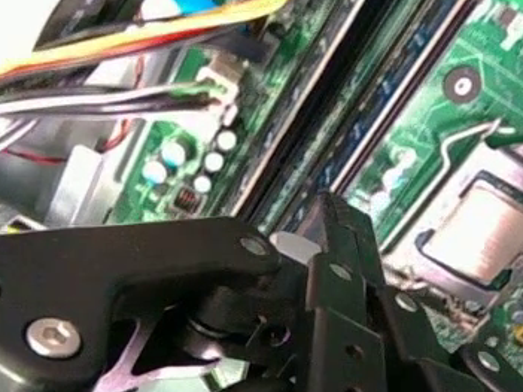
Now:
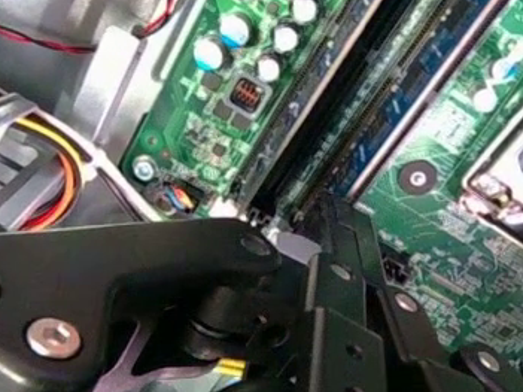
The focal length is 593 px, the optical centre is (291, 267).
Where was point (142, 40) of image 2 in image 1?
[103, 154]
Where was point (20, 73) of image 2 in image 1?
[6, 184]
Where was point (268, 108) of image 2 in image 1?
[206, 209]
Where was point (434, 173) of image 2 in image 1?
hidden
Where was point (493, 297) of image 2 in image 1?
hidden
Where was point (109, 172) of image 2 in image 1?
hidden
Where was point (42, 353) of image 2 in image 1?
on the gripper
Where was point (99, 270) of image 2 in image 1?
on the gripper
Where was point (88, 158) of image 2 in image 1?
hidden
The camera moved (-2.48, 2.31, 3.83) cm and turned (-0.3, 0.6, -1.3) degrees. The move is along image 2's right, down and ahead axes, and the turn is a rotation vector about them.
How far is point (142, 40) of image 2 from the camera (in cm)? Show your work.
Same point in image 1: (103, 154)
Lens distortion: small
Corrected for the turn = (103, 154) rotated by (0.3, -0.6, 1.3) degrees = (99, 146)
Shift in y = 146 - 40 = 106 px
Pixels from centre = 146 - 267 = -121 px
Depth = (focal length * move down - pixels from centre * move ahead) / shift = (593 * 2.31 - (-121) * 3.83) / 106 = (1369.83 - (-463.43)) / 106 = 1833.26 / 106 = 17.3 cm
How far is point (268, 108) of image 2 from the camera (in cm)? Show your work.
Same point in image 1: (206, 209)
Lens distortion: small
Corrected for the turn = (206, 209) rotated by (0.3, -0.6, 1.3) degrees = (201, 204)
Shift in y = 204 - 108 = 96 px
Pixels from centre = 204 - 267 = -63 px
Depth = (focal length * move down - pixels from centre * move ahead) / shift = (593 * 2.31 - (-63) * 3.83) / 96 = (1369.83 - (-241.29)) / 96 = 1611.12 / 96 = 16.8 cm
